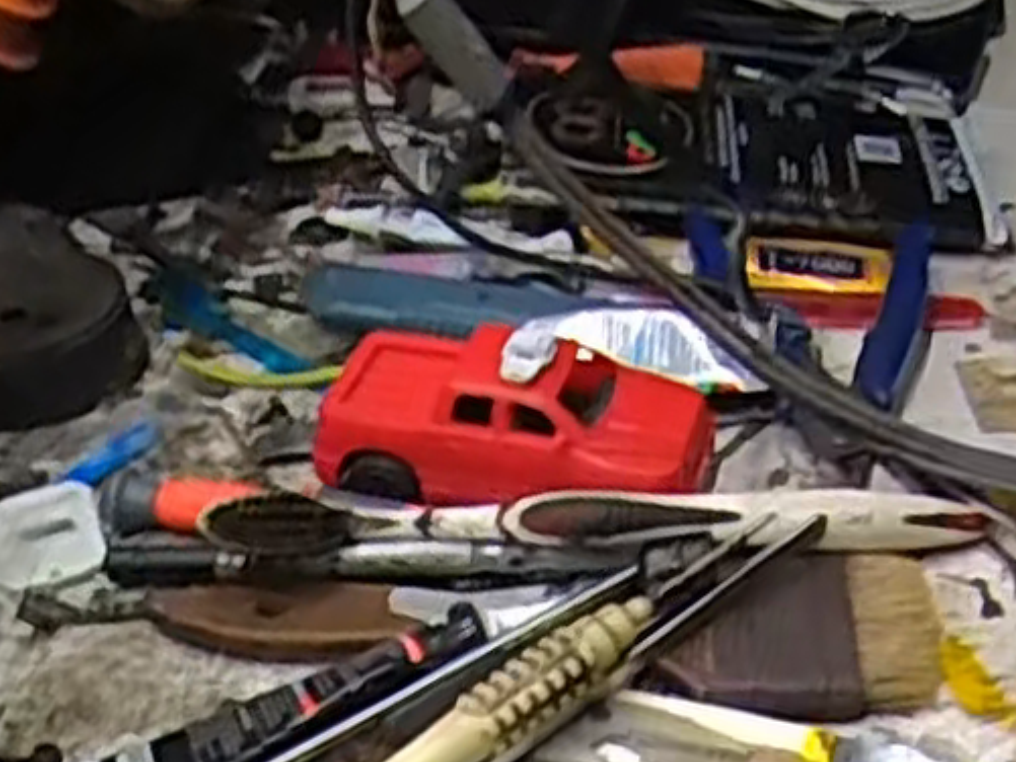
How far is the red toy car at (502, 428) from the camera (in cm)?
35.5
